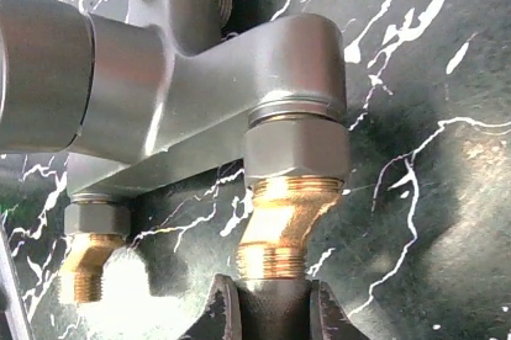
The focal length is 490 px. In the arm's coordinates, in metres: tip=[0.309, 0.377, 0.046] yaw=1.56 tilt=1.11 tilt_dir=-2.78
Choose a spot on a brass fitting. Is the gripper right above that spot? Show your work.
Brass fitting: at (290, 205)
Where the gripper would land: (337, 284)
Gap right in the image: about 0.018 m, ignoring height (the point only appears left of the landing spot because of the viewpoint)
Gap up in the image: about 0.021 m
Image right, in the arm's axes = (cos(yaw), sin(yaw)) = (cos(1.56), sin(1.56)) = (0.011, 1.000)
Image up, in the arm's axes = (-sin(yaw), cos(yaw)) = (-1.000, 0.011)
Move = gap right * image right + gap up * image up = 0.018 * (0.011, 1.000) + 0.021 * (-1.000, 0.011) = (-0.021, 0.018) m
Target = tip + move = (0.309, 0.377) + (-0.021, 0.018) = (0.288, 0.395) m
Length of the move = sqrt((-0.021)^2 + 0.018^2) = 0.028 m
Lined up (within 0.02 m)? 0.028 >= 0.02, so no
